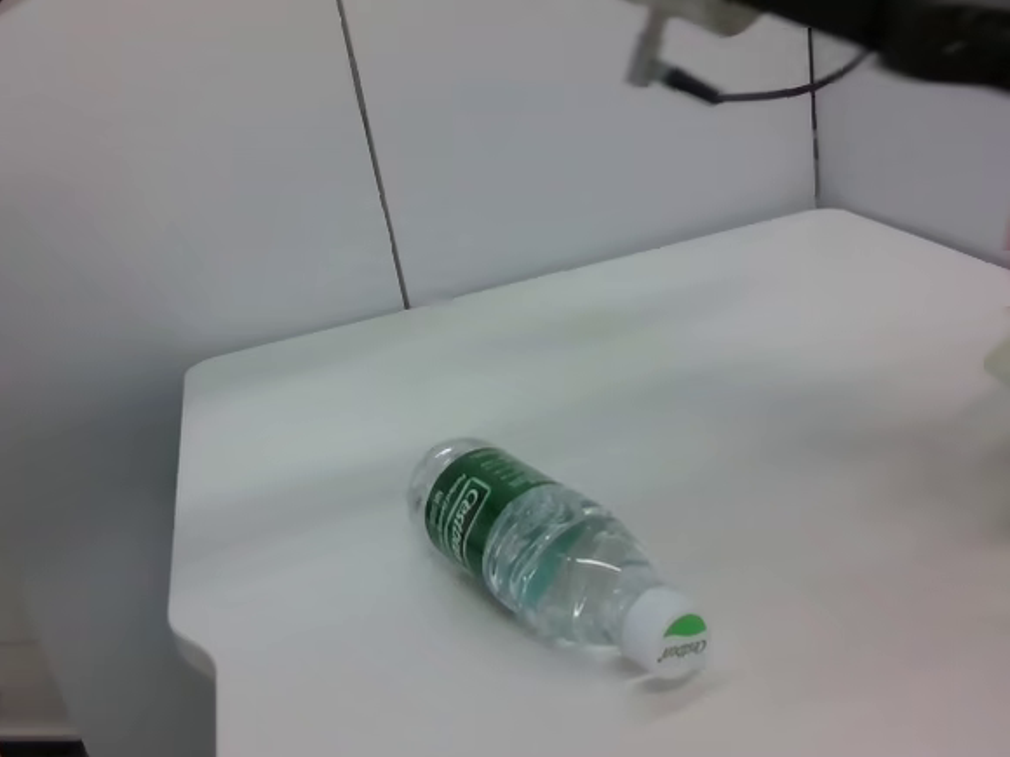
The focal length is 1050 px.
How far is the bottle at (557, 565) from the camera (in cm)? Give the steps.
Physical span ≈ 6.1 cm
Endpoints: (515, 616), (605, 510)
Apparent span = √((605 − 515)² + (616 − 510)²) = 139 px
Distance = focal length × physical span ÷ apparent span = 1050 × 6.1 ÷ 139 = 46.1 cm
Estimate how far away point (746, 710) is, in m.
0.409
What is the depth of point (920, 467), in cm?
54.7
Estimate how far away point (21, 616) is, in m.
1.591
